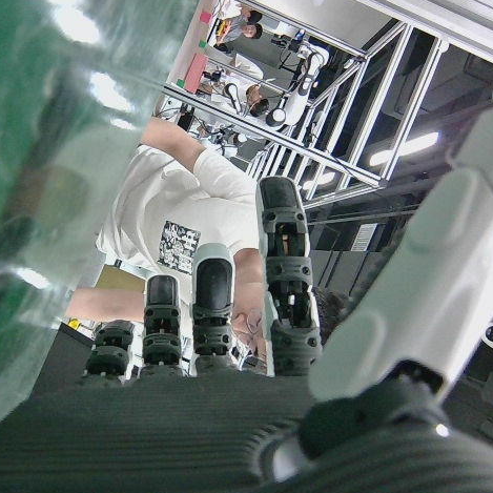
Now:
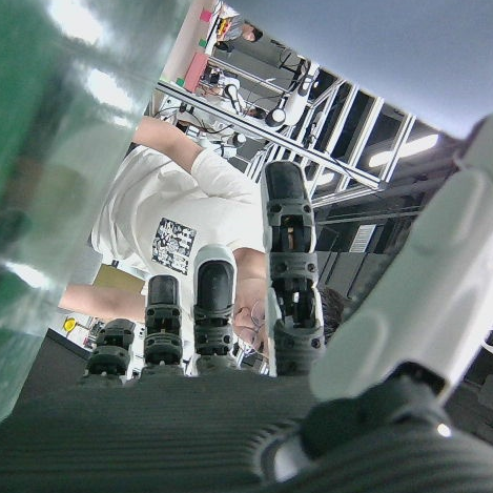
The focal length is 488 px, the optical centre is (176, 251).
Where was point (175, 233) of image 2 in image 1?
[179, 236]
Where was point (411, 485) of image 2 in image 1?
on the gripper
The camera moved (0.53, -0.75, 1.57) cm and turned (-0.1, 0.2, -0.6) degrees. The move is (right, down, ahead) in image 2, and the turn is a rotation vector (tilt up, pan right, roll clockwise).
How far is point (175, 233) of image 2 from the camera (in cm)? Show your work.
In image 1: (179, 236)
Lens distortion: small
With the camera's turn undone = (179, 236) rotated by (0.1, -0.2, 0.6) degrees = (177, 235)
Parallax in x = 177 − 175 = 2 px, too small to triangulate
Depth ≈ 135.5 cm
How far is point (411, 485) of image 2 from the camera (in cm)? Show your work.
In image 1: it moves with the camera, so can't triangulate
Depth ≈ 7.9 cm
